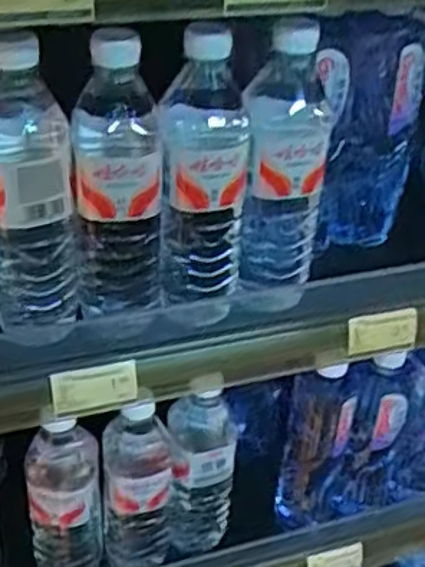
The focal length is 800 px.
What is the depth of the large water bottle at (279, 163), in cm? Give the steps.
Endpoints: (289, 17), (283, 309)
True size ≈ 22.6 cm
Size in the image = √((289 - 283)² + (309 - 17)²) = 292 px
Depth = focal length × true size / size in the image = 800 × 22.6 / 292 = 61.9 cm
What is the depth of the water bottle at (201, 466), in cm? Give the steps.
Endpoints: (199, 377), (208, 551)
True size ≈ 17.4 cm
Size in the image = √((208 - 199)² + (551 - 377)²) = 174 px
Depth = focal length × true size / size in the image = 800 × 17.4 / 174 = 80.0 cm
